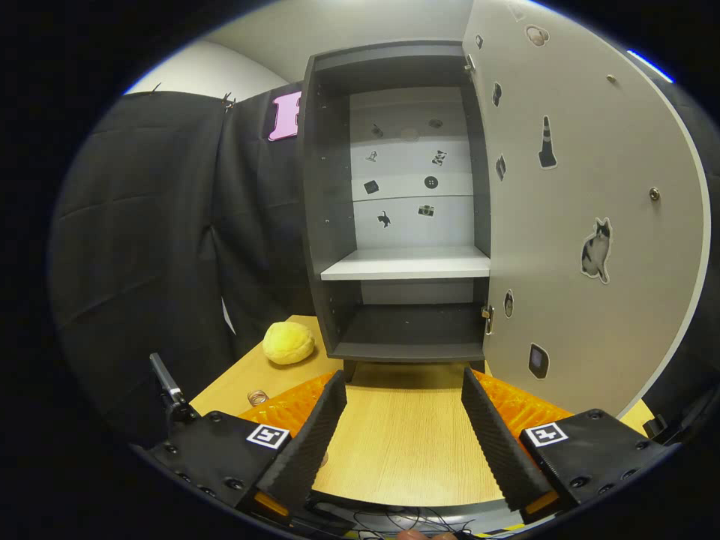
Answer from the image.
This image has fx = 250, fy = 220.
In camera coordinates, pixel (541,405) has a depth of 7.2 centimetres.
The distance from the camera to pixel (331,341) is 51.4 centimetres.
In this photo, of pixel (364,436) and pixel (454,375), the one closer to the camera is pixel (364,436).
Looking through the camera, pixel (253,322) is about 94.6 centimetres away.
Out of pixel (309,319) and pixel (565,255), the one further from the camera is pixel (309,319).
